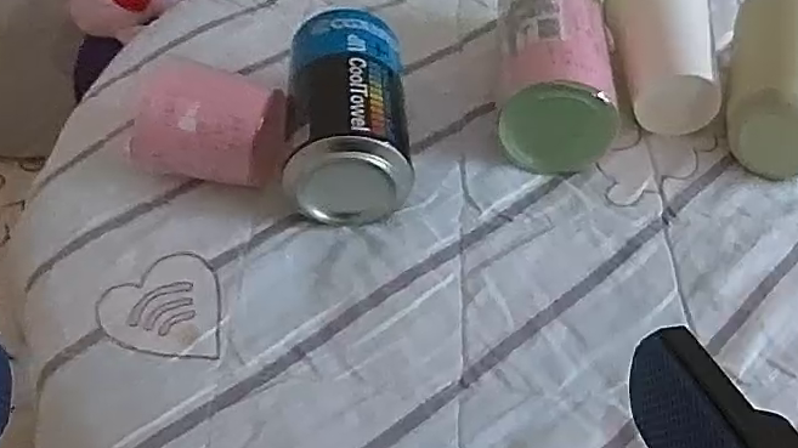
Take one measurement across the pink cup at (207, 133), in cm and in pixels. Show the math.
Actual size ≈ 5.8 cm
Opposite edges: (199, 178), (219, 71)
Size in the image = √((219 - 199)² + (178 - 71)²) = 109 px
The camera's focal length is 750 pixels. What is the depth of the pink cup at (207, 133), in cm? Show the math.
Distance from the camera = focal length × actual size / size in the image = 750 × 5.8 / 109 = 39.9 cm
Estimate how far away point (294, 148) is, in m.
0.358
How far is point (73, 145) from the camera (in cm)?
45.7
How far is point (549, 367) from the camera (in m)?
0.307
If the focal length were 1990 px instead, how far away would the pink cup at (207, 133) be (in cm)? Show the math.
Distance from the camera = focal length × actual size / size in the image = 1990 × 5.8 / 109 = 105.9 cm
